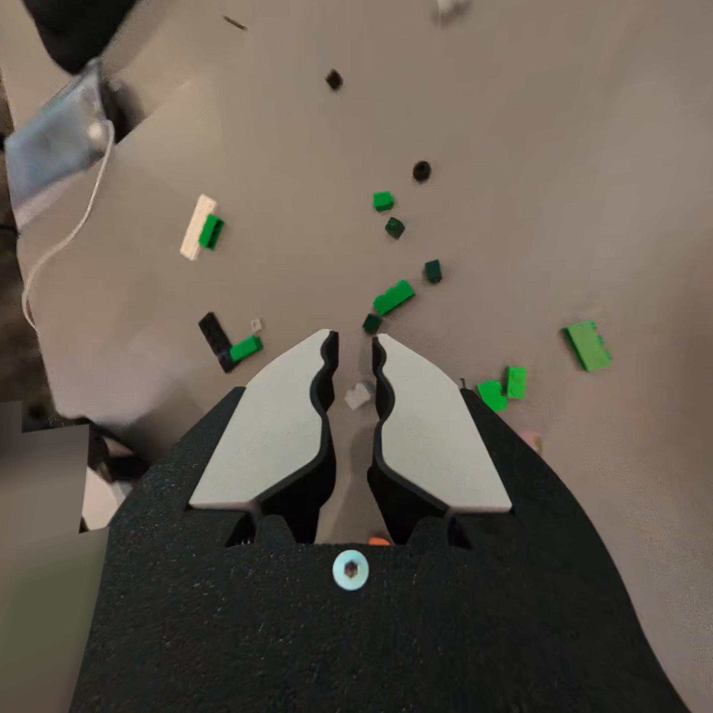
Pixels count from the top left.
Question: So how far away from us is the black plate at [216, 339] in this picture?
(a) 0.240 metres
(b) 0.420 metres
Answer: (a)

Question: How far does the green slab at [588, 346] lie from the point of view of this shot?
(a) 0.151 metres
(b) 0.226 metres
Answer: (a)

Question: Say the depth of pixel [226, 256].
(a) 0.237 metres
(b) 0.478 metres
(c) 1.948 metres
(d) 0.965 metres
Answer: (a)

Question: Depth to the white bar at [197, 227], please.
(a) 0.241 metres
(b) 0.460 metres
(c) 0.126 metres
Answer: (a)

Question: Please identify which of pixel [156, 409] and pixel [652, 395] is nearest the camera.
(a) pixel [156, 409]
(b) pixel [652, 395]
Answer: (b)

